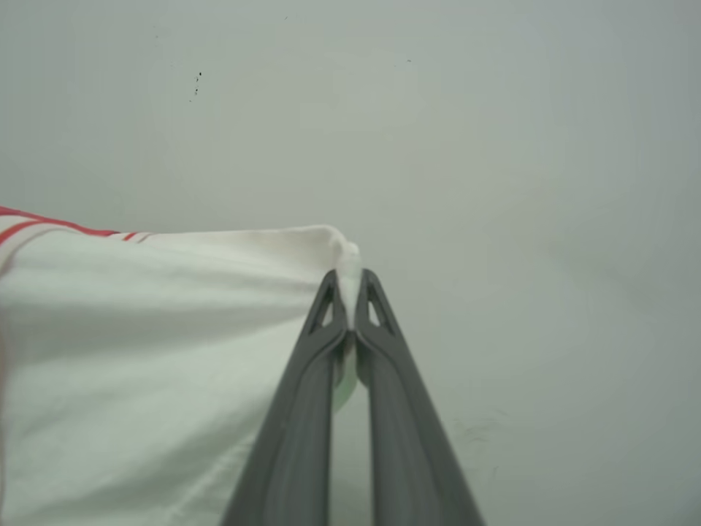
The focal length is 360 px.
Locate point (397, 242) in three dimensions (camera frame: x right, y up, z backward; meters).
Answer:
(0.076, 0.033, -0.584)

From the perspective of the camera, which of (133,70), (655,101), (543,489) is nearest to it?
(655,101)

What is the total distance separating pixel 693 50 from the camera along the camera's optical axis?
0.43m

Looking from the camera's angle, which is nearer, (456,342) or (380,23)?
(380,23)

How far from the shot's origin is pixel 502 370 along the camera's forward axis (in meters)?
0.63

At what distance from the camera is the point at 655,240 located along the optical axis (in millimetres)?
556

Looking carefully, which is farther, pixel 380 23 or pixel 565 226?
pixel 565 226

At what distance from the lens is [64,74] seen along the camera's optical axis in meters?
0.55

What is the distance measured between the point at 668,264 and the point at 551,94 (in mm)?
336

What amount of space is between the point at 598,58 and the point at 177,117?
622 millimetres

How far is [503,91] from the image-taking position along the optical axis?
514 millimetres

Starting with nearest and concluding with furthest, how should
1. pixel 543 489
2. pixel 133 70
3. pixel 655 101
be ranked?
pixel 655 101
pixel 133 70
pixel 543 489

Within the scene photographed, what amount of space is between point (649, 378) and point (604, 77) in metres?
0.51

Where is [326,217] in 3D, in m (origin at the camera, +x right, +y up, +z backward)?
(-0.040, 0.075, -0.580)

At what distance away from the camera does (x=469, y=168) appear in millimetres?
546

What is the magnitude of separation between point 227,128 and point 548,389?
0.71 meters

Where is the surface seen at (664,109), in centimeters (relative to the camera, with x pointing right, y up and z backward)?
(43.6, 21.3, -47.8)

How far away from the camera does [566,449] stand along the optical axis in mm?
667

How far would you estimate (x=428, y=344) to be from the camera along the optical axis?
628 mm

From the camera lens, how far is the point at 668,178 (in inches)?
20.74

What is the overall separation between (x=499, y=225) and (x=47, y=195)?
0.78 meters

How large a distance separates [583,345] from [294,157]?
58.1 centimetres

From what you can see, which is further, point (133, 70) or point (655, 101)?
point (133, 70)
